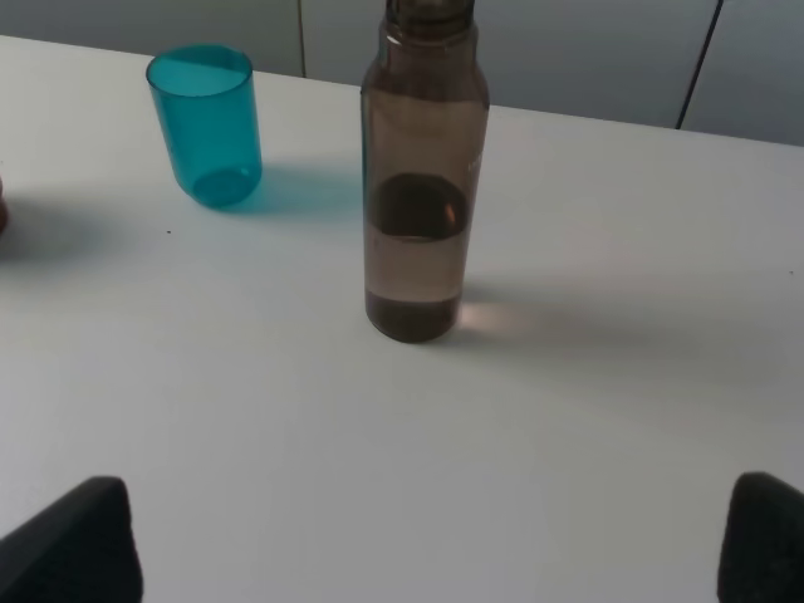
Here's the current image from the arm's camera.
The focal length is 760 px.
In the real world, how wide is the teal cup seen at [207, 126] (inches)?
2.6 inches
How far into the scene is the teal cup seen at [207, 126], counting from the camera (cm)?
52.2 centimeters
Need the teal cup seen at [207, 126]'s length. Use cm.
11.5 centimeters
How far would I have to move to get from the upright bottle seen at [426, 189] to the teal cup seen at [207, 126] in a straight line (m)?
0.200 meters
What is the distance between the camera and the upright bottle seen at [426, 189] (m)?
0.398 meters
